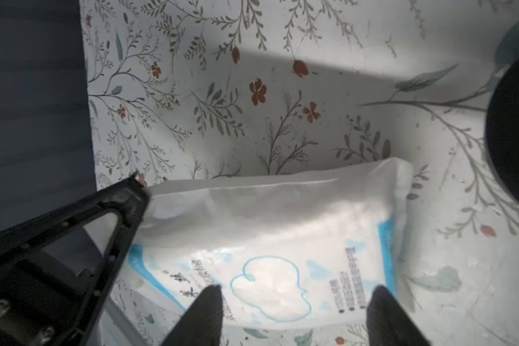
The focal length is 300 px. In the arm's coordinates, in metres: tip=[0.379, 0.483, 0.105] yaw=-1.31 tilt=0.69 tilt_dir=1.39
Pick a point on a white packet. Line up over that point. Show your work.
White packet: at (295, 241)
Spot straight below the gripper: (346, 249)
Offset right in the picture: about -0.019 m
Offset up in the picture: about 0.003 m
Picture right, in the arm's axes = (cos(yaw), sin(yaw)) = (cos(-1.31), sin(-1.31)) = (0.258, -0.966)
Picture up, in the arm's axes = (-sin(yaw), cos(yaw)) = (0.966, 0.258)
Move = offset right * picture right + offset up * picture up = -0.019 * (0.258, -0.966) + 0.003 * (0.966, 0.258) = (-0.002, 0.019) m
Target = tip + move = (0.379, 0.483) + (-0.002, 0.019) = (0.377, 0.502) m
Distance to move = sqrt((-0.002)^2 + 0.019^2) = 0.019 m
Lined up already (within 0.02 m)? 0.019 < 0.02, so yes
